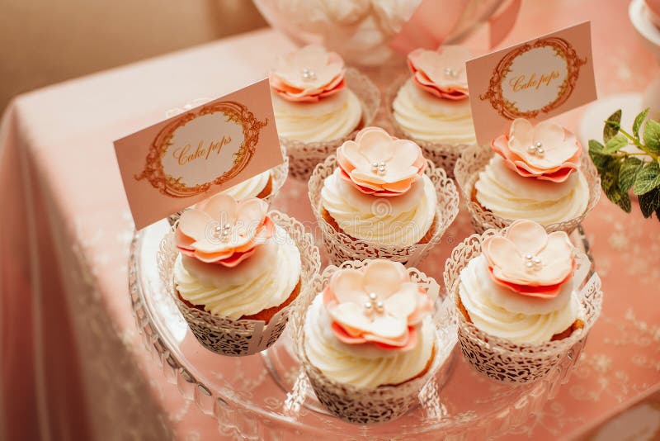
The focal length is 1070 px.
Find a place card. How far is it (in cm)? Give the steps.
Pixel: (198, 153)
Edge pixels: (125, 191), (272, 113)
Apparent size = √((272 - 125)² + (191 - 113)²) = 166 px
Actual size ≈ 8.9 cm
Depth = focal length × actual size / apparent size = 1070 × 8.9 / 166 = 57.4 cm
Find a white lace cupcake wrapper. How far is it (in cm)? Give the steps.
Pixel: (380, 395)
Edge pixels: (303, 369), (451, 351)
Apparent size = √((451 - 303)² + (369 - 351)²) = 149 px
Actual size ≈ 7.8 cm
Depth = focal length × actual size / apparent size = 1070 × 7.8 / 149 = 56.0 cm
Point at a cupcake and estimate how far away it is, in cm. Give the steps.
Pixel: (370, 342)
Edge pixels: (360, 423), (381, 259)
Apparent size = √((381 - 360)² + (423 - 259)²) = 165 px
Actual size ≈ 8.4 cm
Depth = focal length × actual size / apparent size = 1070 × 8.4 / 165 = 54.5 cm
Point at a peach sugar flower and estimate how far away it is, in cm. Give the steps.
Pixel: (376, 305)
Edge pixels: (323, 294), (429, 313)
Apparent size = √((429 - 323)² + (313 - 294)²) = 108 px
Actual size ≈ 5.4 cm
Depth = focal length × actual size / apparent size = 1070 × 5.4 / 108 = 53.5 cm
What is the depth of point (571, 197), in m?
0.632
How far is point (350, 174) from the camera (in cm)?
60.6
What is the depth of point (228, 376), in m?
0.604
